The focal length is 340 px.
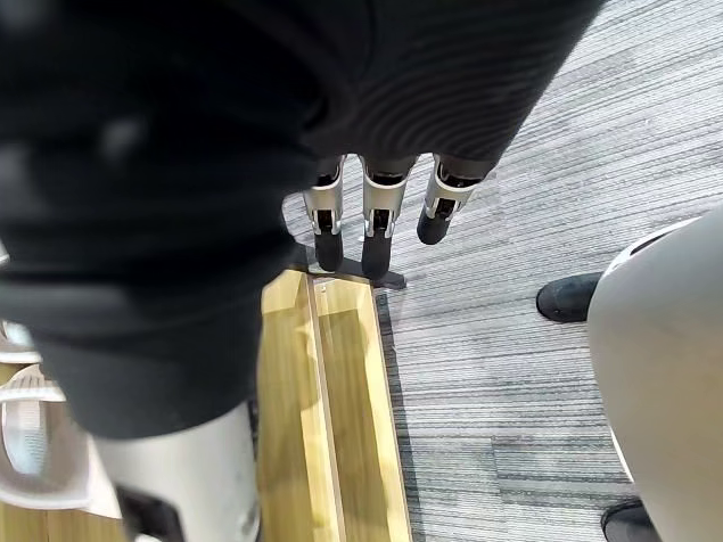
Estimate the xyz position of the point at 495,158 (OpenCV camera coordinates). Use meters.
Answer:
(0.038, -0.032, 0.100)

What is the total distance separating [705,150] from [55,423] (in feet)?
2.380

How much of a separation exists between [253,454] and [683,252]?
0.491ft

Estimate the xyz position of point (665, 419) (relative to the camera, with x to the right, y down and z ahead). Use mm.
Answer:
(106, 52, 119)

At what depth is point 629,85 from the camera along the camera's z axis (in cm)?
48.6

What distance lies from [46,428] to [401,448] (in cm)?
49.7

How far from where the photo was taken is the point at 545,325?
50.2cm

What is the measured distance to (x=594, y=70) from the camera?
0.506 meters

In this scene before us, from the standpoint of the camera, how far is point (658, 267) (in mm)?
129

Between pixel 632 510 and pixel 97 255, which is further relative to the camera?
pixel 632 510

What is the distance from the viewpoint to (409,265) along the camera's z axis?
23.80 inches

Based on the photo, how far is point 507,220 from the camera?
0.539 metres

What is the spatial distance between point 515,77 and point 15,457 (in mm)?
339

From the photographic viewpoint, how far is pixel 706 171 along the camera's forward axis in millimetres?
438

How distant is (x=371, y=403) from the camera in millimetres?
511

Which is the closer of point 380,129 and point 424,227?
point 380,129

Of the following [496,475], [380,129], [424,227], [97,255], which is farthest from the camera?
[496,475]

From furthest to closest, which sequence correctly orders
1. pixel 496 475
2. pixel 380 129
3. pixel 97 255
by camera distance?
pixel 496 475, pixel 380 129, pixel 97 255

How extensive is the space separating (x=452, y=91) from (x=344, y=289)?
49.3cm

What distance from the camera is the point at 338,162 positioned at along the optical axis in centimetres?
11.3

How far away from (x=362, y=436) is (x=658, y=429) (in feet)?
1.463

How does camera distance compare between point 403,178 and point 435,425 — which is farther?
point 435,425

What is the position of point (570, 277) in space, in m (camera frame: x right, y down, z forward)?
(0.293, 0.010, 0.489)
